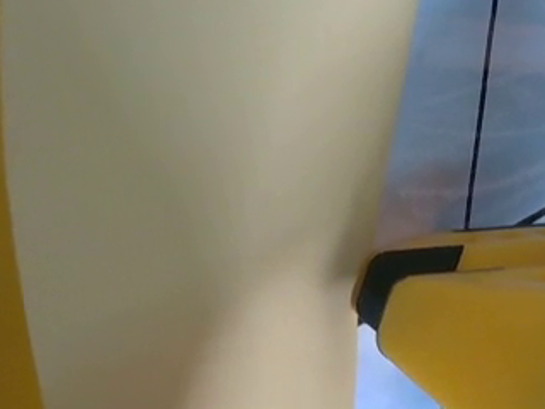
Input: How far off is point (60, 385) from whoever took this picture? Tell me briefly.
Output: Looks like 88 millimeters.
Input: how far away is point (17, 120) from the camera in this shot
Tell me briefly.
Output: Somewhere near 79 millimeters.
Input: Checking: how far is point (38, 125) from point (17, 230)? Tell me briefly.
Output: 13 millimeters or so.
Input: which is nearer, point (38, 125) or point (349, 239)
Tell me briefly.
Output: Point (38, 125), I think.
